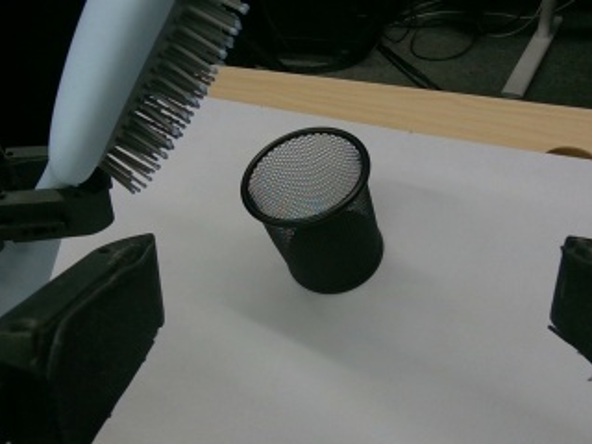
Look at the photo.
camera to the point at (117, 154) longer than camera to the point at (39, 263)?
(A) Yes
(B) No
B

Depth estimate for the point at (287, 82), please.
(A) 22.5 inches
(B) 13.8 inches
A

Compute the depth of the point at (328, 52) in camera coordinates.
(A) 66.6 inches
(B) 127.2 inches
A

